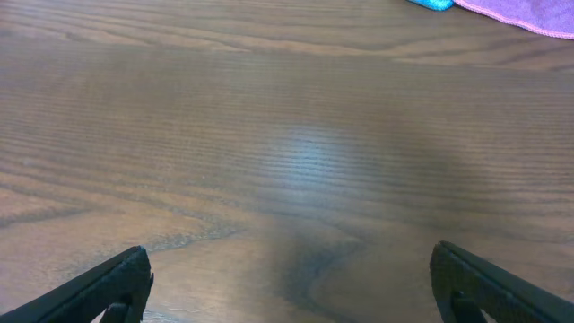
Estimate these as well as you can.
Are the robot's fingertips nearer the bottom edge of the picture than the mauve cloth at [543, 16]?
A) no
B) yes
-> B) yes
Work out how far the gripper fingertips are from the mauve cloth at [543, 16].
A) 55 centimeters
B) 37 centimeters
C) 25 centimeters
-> B) 37 centimeters
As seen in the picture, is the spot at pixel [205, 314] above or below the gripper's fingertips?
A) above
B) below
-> B) below
